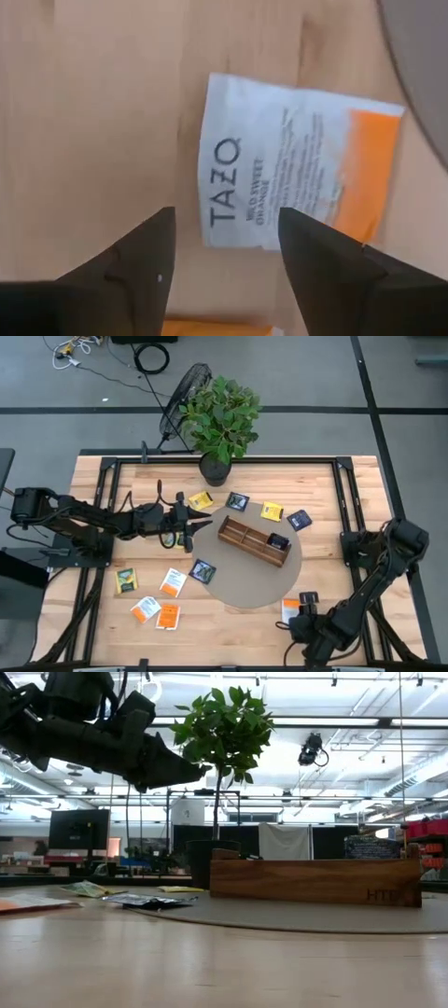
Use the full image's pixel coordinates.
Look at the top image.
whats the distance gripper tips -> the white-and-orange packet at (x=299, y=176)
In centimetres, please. 3.6 cm
